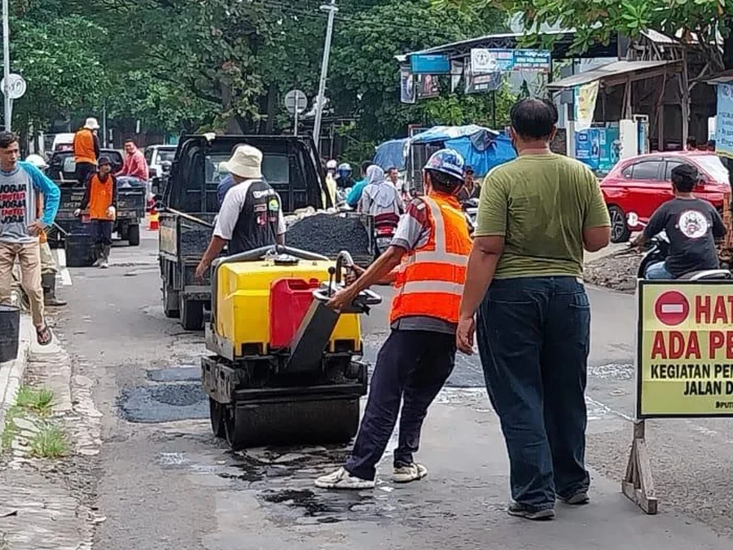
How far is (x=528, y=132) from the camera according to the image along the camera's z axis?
22.3 feet

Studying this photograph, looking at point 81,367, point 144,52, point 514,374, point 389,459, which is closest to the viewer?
point 514,374

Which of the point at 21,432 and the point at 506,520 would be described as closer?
the point at 506,520

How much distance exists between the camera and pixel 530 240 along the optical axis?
22.0 ft

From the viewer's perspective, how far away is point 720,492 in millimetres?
7358

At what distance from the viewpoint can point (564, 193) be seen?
6.75 meters

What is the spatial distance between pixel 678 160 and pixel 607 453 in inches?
607

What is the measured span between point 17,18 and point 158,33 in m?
5.93

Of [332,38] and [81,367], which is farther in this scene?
[332,38]

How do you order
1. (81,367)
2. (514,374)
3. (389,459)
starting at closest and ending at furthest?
(514,374)
(389,459)
(81,367)

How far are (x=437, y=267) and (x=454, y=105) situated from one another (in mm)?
33921

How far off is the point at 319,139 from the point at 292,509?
33373mm

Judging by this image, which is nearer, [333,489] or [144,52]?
[333,489]

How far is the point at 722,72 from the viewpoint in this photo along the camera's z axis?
18.3 m

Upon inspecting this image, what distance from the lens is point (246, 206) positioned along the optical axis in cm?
1094

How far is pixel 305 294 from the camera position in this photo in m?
8.15

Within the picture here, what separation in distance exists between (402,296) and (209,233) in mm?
6938

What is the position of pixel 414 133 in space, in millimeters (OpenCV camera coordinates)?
(1310, -3831, 38165)

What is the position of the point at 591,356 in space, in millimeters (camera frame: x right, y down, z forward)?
(2006, 726, 12531)

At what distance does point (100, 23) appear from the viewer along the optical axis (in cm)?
4116

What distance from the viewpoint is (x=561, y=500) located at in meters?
7.09

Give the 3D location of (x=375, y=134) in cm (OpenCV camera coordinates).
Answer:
(30, -451, 4551)

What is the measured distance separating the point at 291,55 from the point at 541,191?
35277mm
